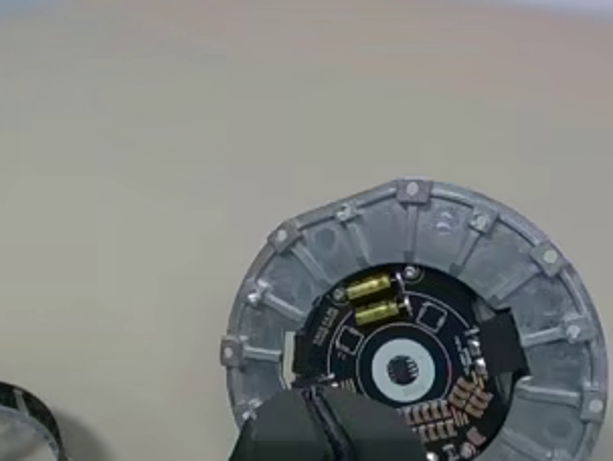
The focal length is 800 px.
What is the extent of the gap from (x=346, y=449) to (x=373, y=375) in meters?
0.126

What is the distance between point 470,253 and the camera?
0.620 ft

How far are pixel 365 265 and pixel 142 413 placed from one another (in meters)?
0.120

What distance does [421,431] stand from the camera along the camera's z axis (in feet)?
0.643

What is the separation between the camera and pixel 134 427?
0.882 feet

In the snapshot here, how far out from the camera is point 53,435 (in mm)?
242

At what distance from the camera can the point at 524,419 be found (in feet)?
0.610

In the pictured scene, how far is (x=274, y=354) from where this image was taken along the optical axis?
20.5cm

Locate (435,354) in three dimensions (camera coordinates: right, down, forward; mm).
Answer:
(31, 30, 195)

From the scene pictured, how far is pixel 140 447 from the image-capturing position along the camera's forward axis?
261 mm

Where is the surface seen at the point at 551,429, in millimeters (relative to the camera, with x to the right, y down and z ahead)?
(55, 45, 183)

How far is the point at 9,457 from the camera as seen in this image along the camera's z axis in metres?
0.248

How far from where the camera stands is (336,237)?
0.199m

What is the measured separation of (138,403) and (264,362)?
9.3 cm

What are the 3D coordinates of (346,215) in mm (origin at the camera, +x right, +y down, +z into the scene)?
(9, -3, 196)
